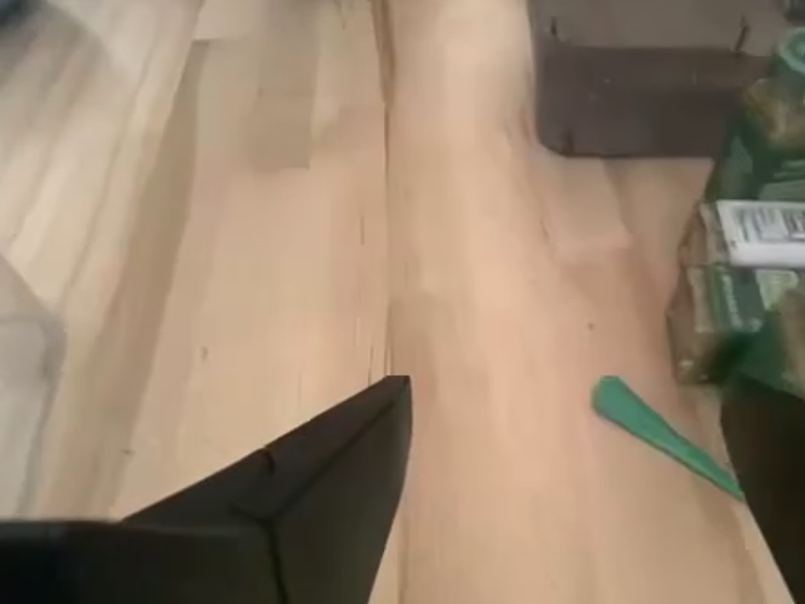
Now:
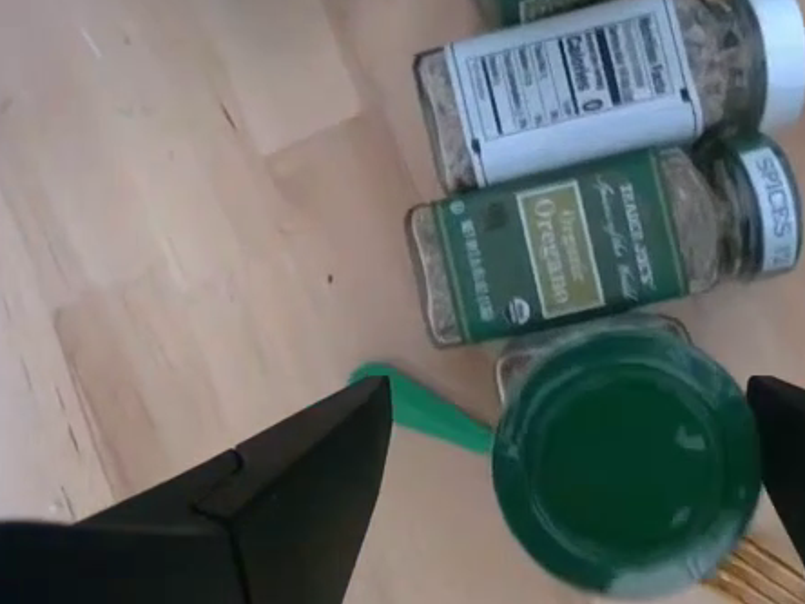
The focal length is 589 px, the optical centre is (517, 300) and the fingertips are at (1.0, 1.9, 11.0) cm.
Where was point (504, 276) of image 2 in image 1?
[748, 307]
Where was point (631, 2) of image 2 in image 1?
out of view
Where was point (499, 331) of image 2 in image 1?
[743, 333]
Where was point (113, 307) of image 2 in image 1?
[432, 307]
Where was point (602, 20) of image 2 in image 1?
out of view
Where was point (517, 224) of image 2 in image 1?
[755, 284]
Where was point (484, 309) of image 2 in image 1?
[735, 320]
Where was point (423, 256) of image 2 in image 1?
[696, 290]
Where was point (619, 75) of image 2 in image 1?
out of view
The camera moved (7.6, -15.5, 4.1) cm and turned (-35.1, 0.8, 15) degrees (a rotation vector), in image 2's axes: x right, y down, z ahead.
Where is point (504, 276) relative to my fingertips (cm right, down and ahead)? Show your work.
Same point in image 1: (748, 307)
Lens distortion: small
Corrected for the turn = (748, 307) rotated by (35.1, -0.8, -15) degrees = (732, -181)
Shift in y = -181 - 276 = -457 px
Pixels from centre = -181 - 300 = -481 px
Depth = (focal length · move down - pixels from centre · move ahead) / shift = (589 · (-15.5) - (-481) · 4.1) / (-457) = (-9129.5 - (-1972.1)) / (-457) = -7157.4 / (-457) = 15.7 cm
Right of the camera = (x - centre x) · depth / focal length = (504 - 517) · 15.7 / 589 = -0.3 cm
Down from the camera = (y - centre y) · depth / focal length = (276 - 300) · 15.7 / 589 = -0.6 cm
Offset = (right, down, depth) - fingertips = (-0.3, -0.6, 15.7) - (1.0, 1.9, 11.0) = (-1.3, -2.5, 4.7) cm
Would closing now pinch that exact spot? no
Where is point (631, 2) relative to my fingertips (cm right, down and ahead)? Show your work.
Same point in image 1: out of view, so can't triangulate
Estimated depth ≈ 15.6 cm
Right of the camera = (x - centre x) · depth / focal length = (631 - 517) · 15.6 / 589 = 3.0 cm
Down from the camera = (y - centre y) · depth / focal length = (2 - 300) · 15.6 / 589 = -7.9 cm
Offset = (right, down, depth) - fingertips = (3.0, -7.9, 15.6) - (1.0, 1.9, 11.0) = (2.0, -9.8, 4.6) cm
Would closing now pinch that exact spot? no
